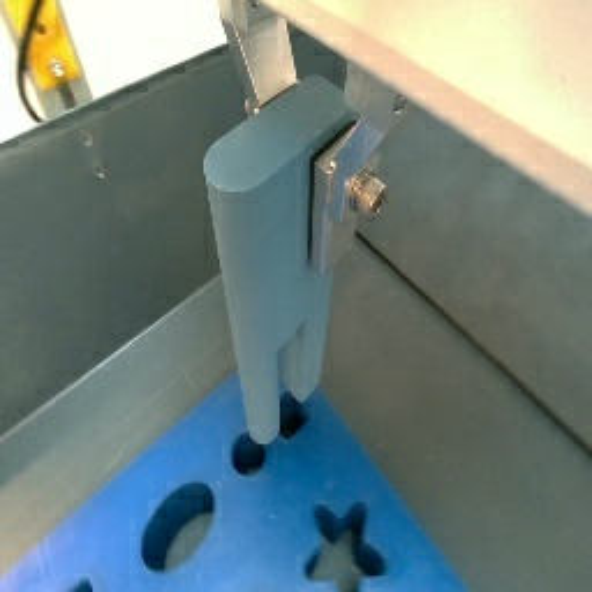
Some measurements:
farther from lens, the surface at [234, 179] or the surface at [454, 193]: the surface at [454, 193]
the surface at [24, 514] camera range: 26 centimetres
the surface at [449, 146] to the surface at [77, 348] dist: 36 centimetres
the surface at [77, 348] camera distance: 31 centimetres
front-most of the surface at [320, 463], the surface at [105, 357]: the surface at [320, 463]
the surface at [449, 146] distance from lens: 34 centimetres
